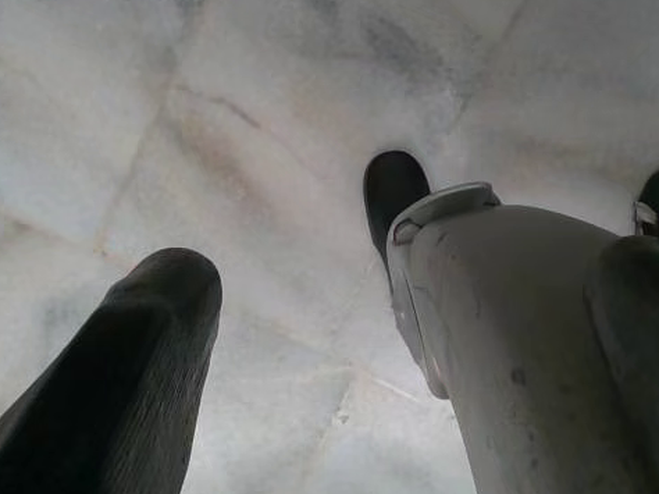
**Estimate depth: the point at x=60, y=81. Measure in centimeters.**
54.9 cm or so.

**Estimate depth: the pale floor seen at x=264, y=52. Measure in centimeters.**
53.3 cm or so.

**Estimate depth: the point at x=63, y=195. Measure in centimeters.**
57.1 cm or so.

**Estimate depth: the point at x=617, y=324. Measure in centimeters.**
8.6 cm or so.

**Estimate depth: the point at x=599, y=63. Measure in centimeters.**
51.3 cm or so.

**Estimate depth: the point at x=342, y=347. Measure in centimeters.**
58.0 cm or so.

